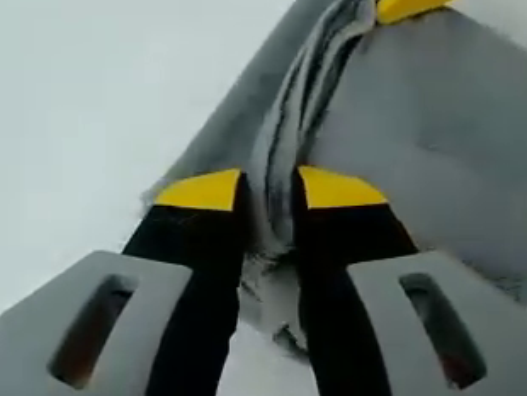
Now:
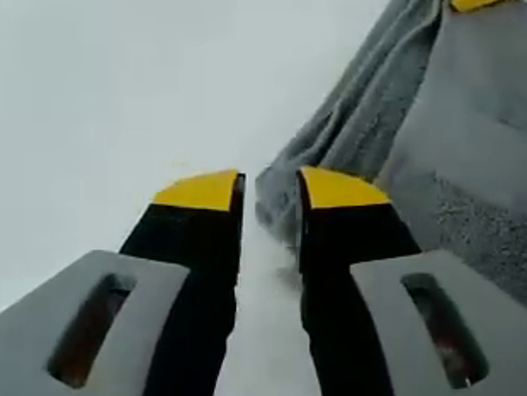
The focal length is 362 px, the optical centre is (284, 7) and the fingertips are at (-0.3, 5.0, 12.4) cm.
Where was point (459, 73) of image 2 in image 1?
[379, 93]
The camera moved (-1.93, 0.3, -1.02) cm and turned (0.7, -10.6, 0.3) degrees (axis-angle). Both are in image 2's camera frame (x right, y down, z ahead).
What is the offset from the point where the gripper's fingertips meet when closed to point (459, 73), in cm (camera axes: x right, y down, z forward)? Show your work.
In image 1: (379, 93)
Lens distortion: too large to triangulate
Depth by eye: about 17.8 cm
Right of the camera: about 9.6 cm
Down from the camera: about 3.6 cm
From the fingertips = (right, down, depth) - fingertips = (9.6, 3.6, 17.8) - (-0.3, 5.0, 12.4) = (9.9, -1.4, 5.4) cm
Would closing now pinch that exact spot? no
